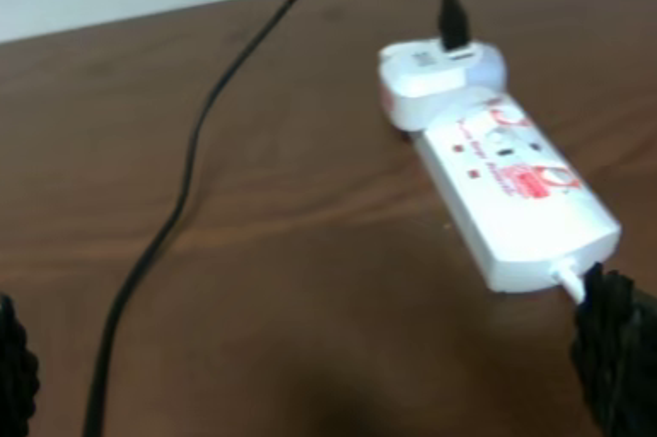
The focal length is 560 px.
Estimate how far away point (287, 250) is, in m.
0.298
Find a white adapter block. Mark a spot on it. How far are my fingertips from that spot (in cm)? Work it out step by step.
Where the fingertips would meet: pixel (285, 345), depth ≈ 9.5 cm
White adapter block: pixel (540, 229), depth ≈ 25.2 cm
Ahead = object depth - fingertip depth = 25.2 - 9.5 = 15.7 cm
Right of the fingertips ≈ 11.6 cm
Down from the fingertips ≈ 0.5 cm
Total distance = sqrt(ahead^2 + right^2 + down^2) = sqrt(15.7^2 + 11.6^2 + 0.5^2) = 19.5 cm
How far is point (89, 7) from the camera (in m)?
0.578
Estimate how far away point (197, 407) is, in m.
0.236
